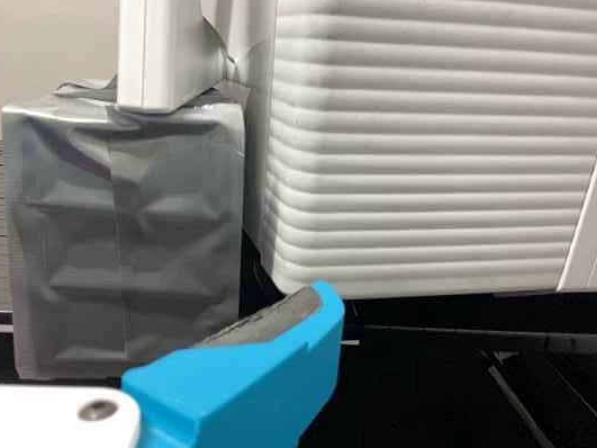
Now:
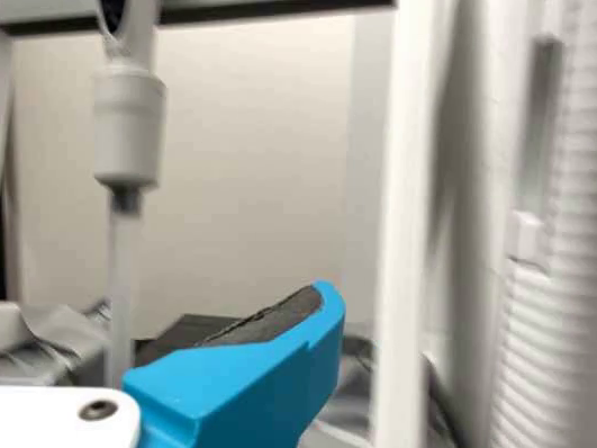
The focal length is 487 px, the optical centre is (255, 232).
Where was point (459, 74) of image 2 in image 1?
out of view
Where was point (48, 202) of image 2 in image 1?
out of view
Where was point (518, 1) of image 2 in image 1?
out of view
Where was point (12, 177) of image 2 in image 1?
out of view
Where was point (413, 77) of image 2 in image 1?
out of view
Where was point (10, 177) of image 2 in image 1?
out of view
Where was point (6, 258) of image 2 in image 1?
out of view
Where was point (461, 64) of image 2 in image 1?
out of view
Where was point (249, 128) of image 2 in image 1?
out of view
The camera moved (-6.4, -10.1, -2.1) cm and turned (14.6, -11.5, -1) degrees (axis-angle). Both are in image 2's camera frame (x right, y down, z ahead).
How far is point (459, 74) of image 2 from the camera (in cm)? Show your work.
Same point in image 1: out of view, so can't triangulate
Depth ≈ 26.8 cm
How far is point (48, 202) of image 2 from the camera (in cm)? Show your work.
Same point in image 1: out of view, so can't triangulate
Depth ≈ 112.6 cm
